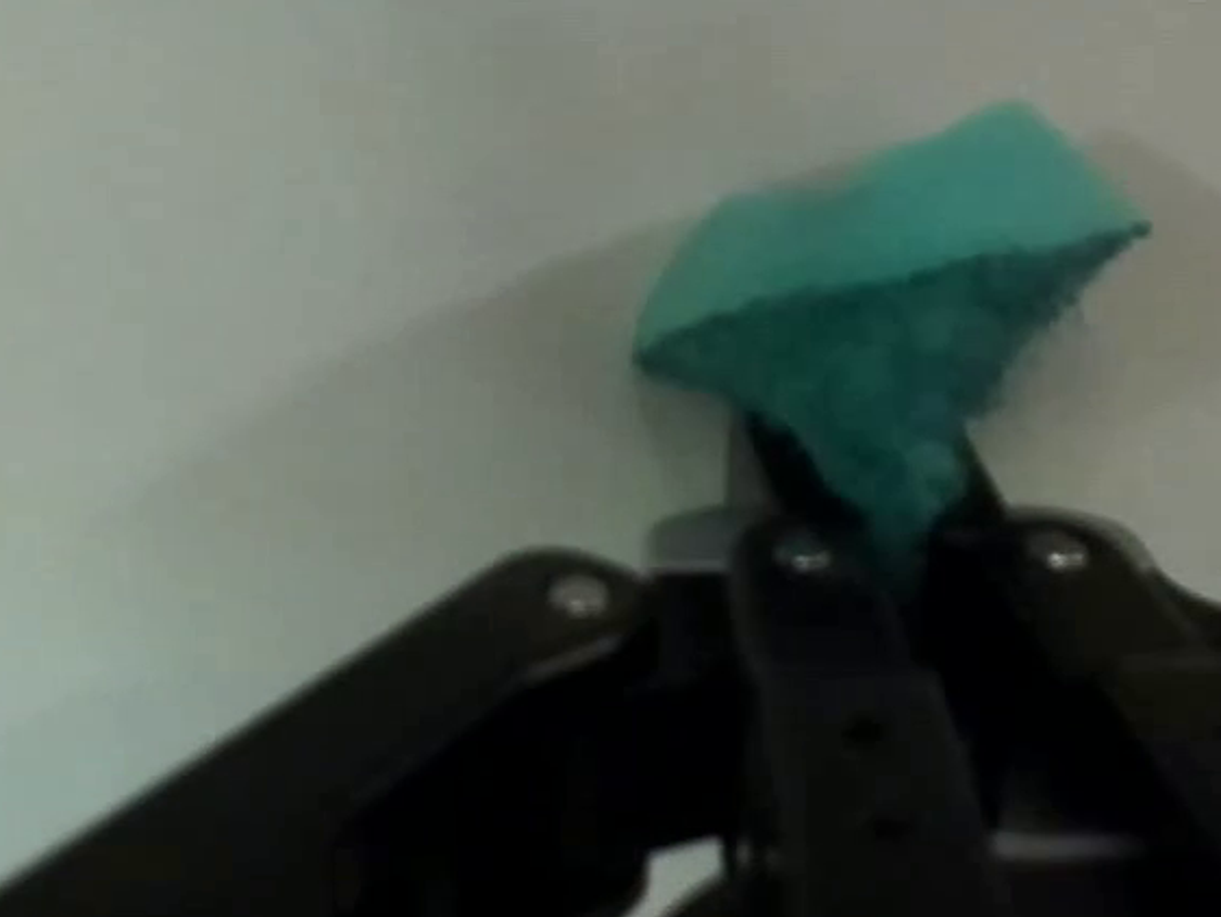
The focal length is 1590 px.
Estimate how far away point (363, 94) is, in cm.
16.4
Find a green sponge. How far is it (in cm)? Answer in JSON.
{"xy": [898, 264], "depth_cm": 14.4}
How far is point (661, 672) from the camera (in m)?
0.121
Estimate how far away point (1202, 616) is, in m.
0.128
